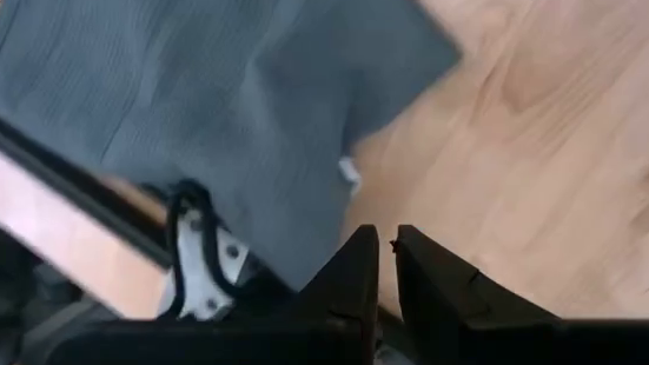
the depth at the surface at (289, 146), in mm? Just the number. 177
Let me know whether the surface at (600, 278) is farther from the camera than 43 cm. no
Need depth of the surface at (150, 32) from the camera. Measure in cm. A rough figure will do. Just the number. 20
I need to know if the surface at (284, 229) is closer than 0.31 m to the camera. yes
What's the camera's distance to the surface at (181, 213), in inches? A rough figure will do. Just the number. 10
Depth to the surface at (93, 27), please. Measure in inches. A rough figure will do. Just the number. 9
